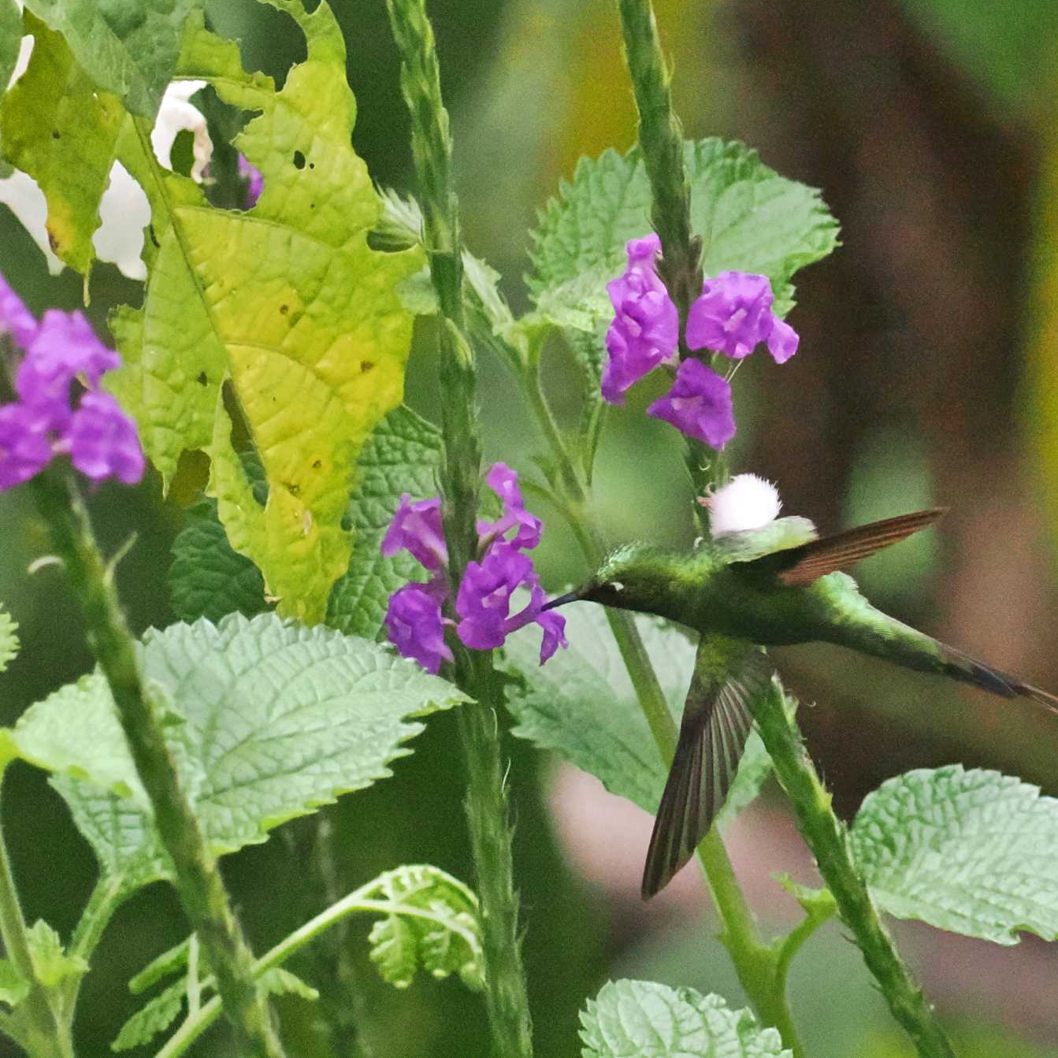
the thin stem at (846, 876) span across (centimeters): 0.5
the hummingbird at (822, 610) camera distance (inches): 16.5
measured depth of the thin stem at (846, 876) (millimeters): 395
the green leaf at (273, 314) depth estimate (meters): 0.443
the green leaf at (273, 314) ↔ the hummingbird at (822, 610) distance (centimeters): 10.9
